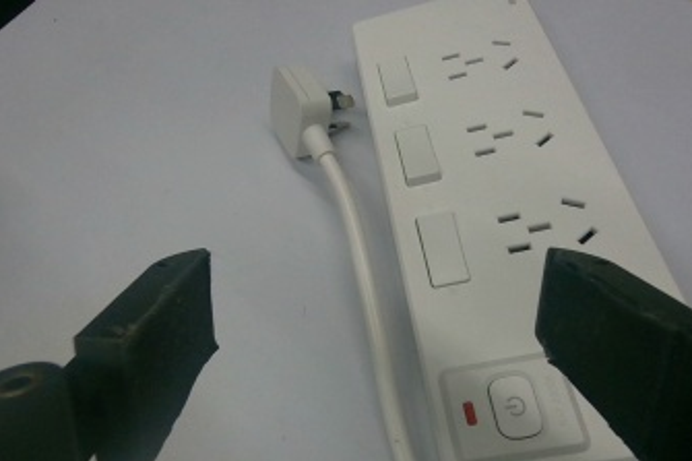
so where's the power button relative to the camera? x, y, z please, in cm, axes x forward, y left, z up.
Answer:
(13.7, -5.5, -4.5)
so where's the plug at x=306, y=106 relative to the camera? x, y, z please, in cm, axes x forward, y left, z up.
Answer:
(20.0, 1.2, 6.3)
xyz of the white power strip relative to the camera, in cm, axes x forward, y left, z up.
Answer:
(17.2, -6.5, 2.5)
